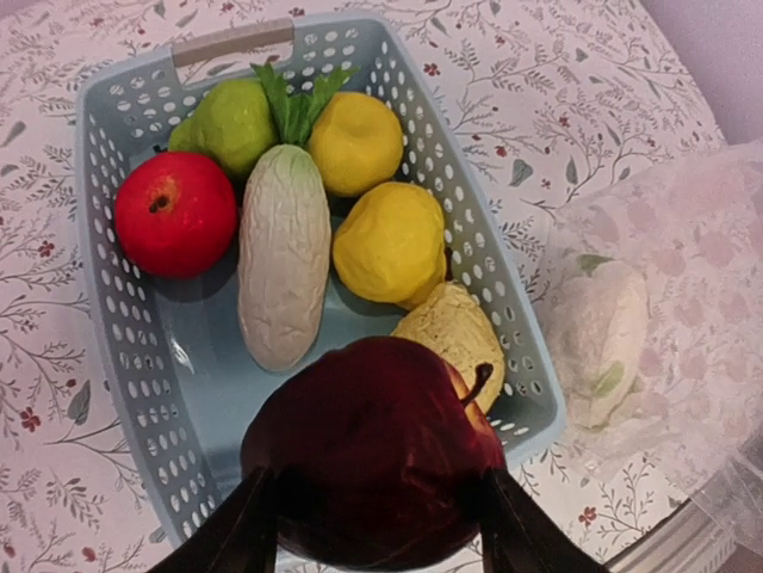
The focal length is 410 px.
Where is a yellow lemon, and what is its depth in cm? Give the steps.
Pixel: (388, 251)
Edge pixels: (380, 301), (405, 183)
Span in the image = √((405 − 380)² + (301 − 183)²) = 121 px
Physical span ≈ 6.9 cm
Distance from the camera = focal length × physical span ÷ span in the image = 410 × 6.9 ÷ 121 = 23.4 cm
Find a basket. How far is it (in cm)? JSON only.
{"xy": [188, 388], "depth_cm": 23.6}
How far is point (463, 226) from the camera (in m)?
0.235
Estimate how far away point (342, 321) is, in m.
0.266
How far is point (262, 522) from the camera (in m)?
0.079
